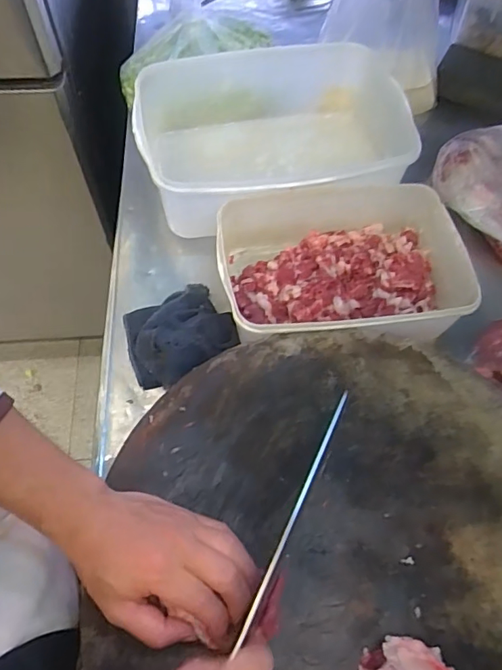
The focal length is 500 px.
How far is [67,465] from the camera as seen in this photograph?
0.368m

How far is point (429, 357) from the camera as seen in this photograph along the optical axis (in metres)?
0.482

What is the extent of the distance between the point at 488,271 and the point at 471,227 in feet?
0.198

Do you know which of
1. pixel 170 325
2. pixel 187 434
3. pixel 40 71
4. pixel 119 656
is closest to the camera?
pixel 119 656

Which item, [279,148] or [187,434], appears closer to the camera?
[187,434]

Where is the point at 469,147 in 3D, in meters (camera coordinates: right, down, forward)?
(0.278, -0.239, 0.636)

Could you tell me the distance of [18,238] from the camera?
902 millimetres

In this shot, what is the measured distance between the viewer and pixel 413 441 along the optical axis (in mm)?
443

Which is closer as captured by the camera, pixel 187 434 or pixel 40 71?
pixel 187 434

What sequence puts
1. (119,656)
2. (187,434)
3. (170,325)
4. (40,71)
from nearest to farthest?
(119,656) → (187,434) → (170,325) → (40,71)

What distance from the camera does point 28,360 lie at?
1.433 metres

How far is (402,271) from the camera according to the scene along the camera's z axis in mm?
589

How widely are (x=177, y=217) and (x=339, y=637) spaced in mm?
459

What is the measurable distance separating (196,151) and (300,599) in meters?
0.583

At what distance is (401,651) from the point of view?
358 mm

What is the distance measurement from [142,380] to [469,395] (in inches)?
13.21

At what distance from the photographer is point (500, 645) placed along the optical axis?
1.220 ft

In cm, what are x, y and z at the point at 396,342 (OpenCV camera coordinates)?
(14.2, 0.7, 48.9)

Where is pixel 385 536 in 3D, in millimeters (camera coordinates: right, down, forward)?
(110, 163, 405)

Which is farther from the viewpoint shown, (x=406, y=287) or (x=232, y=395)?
(x=406, y=287)

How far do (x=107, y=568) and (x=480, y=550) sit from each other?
0.949 feet

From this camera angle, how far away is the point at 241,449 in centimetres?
43.9

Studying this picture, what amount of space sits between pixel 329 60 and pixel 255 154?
16.5cm
